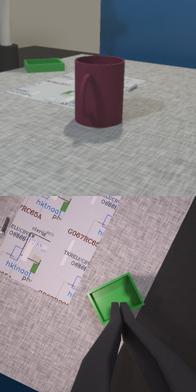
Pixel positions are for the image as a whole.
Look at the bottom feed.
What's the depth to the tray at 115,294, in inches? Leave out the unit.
11.5
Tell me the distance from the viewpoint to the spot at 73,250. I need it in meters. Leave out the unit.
0.300
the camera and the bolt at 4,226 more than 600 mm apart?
no
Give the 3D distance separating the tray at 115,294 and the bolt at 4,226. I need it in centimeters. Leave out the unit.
31.0
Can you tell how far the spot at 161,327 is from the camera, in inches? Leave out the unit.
43.2
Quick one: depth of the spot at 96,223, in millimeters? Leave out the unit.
297
